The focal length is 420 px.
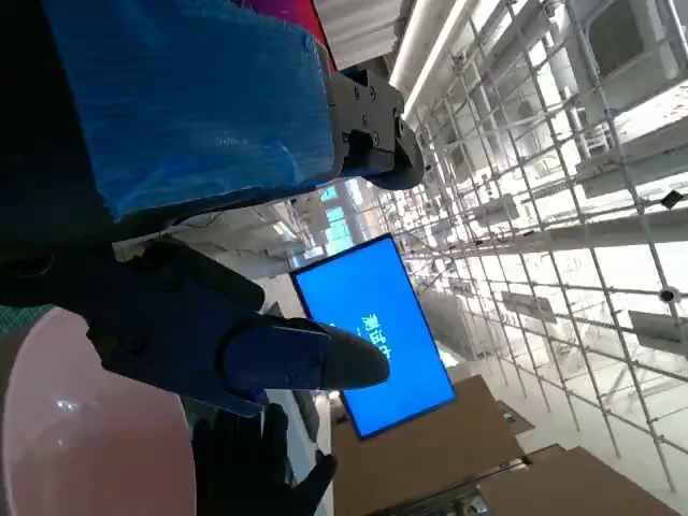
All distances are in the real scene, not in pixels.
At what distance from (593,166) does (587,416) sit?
2.328m

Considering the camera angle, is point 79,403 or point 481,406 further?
point 481,406

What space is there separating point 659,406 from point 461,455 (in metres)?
1.487

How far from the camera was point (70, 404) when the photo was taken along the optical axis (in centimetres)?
31.2

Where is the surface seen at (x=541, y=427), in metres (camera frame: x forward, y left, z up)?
(4.052, -1.924, -1.615)

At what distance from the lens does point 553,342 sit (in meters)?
4.255

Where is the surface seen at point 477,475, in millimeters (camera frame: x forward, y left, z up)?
(3180, -1028, -1635)

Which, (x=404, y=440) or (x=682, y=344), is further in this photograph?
(x=404, y=440)

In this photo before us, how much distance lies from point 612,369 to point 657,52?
2.465 metres

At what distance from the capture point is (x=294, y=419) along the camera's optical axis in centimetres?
110.2

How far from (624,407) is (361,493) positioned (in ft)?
7.341

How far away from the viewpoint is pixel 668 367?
9.848 ft

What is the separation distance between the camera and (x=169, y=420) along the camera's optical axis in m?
0.354

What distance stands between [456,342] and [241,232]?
3601 millimetres

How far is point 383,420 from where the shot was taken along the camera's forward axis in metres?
1.296

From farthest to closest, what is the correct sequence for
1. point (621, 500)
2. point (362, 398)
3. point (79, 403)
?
point (621, 500), point (362, 398), point (79, 403)

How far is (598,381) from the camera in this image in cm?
370.2

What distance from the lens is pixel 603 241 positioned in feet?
9.869

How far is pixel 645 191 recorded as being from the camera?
266.2 cm

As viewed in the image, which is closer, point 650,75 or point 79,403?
point 79,403

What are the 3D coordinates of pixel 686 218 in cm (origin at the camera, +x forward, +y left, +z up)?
(233.4, -192.3, 23.5)

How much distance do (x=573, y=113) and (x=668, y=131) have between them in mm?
887

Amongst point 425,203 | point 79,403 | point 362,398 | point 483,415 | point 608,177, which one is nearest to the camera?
point 79,403
